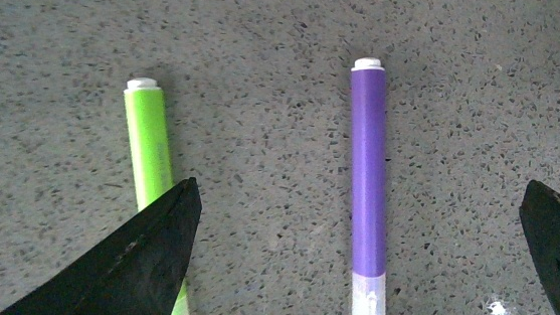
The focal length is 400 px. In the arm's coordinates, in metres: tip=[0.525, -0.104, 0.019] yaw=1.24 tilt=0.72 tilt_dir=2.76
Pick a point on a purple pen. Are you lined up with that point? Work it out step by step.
Purple pen: pixel (370, 185)
Where the gripper would land, going straight down: (327, 192)
Offset right in the picture: about 0.018 m
Offset up in the picture: about 0.004 m
Picture right, in the arm's axes = (cos(yaw), sin(yaw)) = (cos(1.24), sin(1.24)) = (0.325, 0.946)
Picture up, in the arm's axes = (-sin(yaw), cos(yaw)) = (-0.946, 0.325)
Move = offset right * picture right + offset up * picture up = 0.018 * (0.325, 0.946) + 0.004 * (-0.946, 0.325) = (0.002, 0.018) m
New position = tip + move = (0.525, -0.104) + (0.002, 0.018) = (0.527, -0.086) m
Distance to move = sqrt(0.002^2 + 0.018^2) = 0.018 m
Lined up (within 0.02 m)? 0.018 < 0.02, so yes
